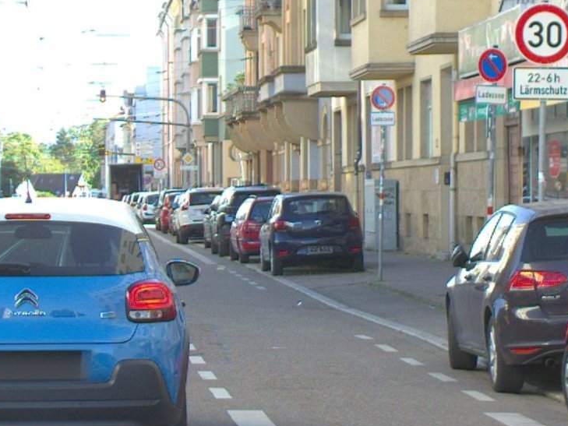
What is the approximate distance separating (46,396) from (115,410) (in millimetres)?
355

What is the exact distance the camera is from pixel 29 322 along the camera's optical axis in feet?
43.4

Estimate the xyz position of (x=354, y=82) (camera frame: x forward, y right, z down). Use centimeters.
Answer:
(6939, 182, -337)

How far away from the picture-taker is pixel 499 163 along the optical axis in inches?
1948

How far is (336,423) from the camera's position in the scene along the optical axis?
17756 millimetres

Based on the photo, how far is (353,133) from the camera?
77685 millimetres

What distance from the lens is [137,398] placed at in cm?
1328

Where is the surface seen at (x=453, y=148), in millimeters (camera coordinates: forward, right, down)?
(57301, 3599, -1367)

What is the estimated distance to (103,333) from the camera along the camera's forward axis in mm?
13268

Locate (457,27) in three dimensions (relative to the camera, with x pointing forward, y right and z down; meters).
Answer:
(48.03, 3.10, -3.29)

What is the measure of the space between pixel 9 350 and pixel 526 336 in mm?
7820

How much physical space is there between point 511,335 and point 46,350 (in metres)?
8.22

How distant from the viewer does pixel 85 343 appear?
43.4 feet

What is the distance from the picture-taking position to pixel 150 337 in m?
13.3

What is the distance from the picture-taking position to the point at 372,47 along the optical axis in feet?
228
